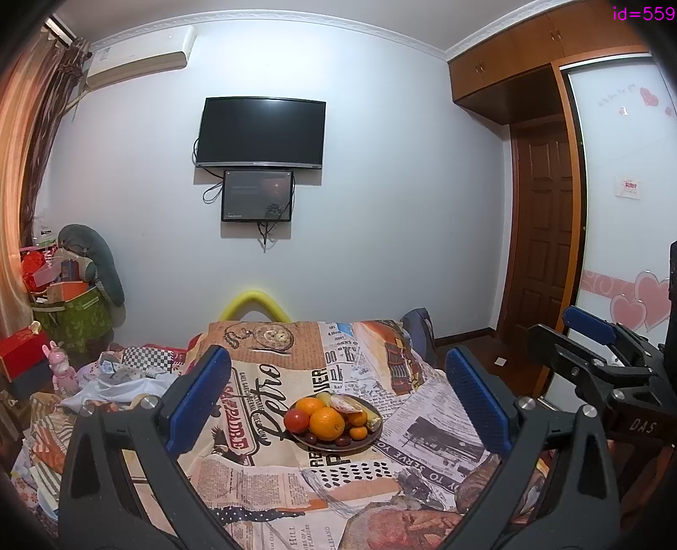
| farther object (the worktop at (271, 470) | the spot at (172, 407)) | worktop at (271, 470) |
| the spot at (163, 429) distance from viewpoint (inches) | 2.3 |
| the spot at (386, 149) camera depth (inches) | 61.3 |
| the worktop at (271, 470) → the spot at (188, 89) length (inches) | 72.4 |
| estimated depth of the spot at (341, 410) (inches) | 16.6 |
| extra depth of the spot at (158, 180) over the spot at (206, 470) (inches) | 35.0 |
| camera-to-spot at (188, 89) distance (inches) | 43.5 |
